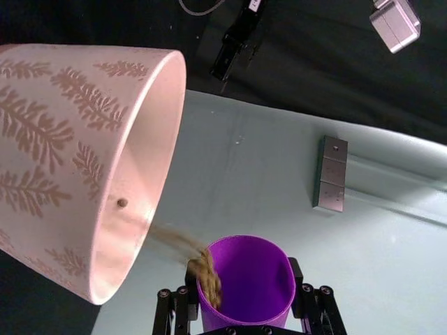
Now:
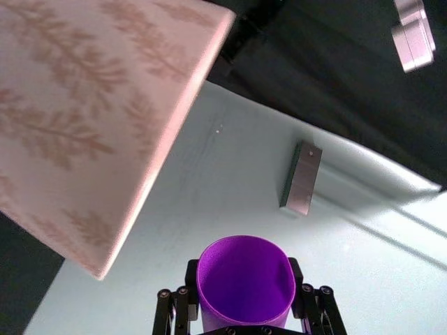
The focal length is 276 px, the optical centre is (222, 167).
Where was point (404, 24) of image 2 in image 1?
[380, 9]
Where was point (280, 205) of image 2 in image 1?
[313, 205]
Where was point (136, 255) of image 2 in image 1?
[177, 275]
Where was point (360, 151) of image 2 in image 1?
[390, 135]
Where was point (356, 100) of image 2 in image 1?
[373, 85]
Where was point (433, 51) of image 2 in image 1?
[420, 28]
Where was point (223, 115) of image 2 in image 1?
[240, 126]
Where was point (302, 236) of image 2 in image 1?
[341, 234]
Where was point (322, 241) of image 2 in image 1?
[364, 236]
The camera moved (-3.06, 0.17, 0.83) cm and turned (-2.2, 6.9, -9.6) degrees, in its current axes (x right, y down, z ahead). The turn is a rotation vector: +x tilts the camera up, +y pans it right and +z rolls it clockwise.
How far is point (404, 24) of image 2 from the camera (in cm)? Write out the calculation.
In image 1: (380, 9)
Lens distortion: small
Corrected for the turn = (380, 9) rotated by (2.2, -6.9, 9.6) degrees = (365, 30)
Shift in x = 365 - 404 = -39 px
Pixels from centre = 365 - 222 = 143 px
Depth = (focal length * move right - pixels from centre * move ahead) / shift = (276 * (-3.06) - 143 * 0.83) / (-39) = (-844.56 - 118.69) / (-39) = -963.25 / (-39) = 24.7 cm
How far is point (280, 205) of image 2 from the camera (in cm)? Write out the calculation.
In image 1: (313, 205)
Lens distortion: small
Corrected for the turn = (313, 205) rotated by (2.2, -6.9, 9.6) degrees = (271, 205)
Shift in x = 271 - 280 = -9 px, too small to triangulate
Depth by eye ≈ 92.6 cm
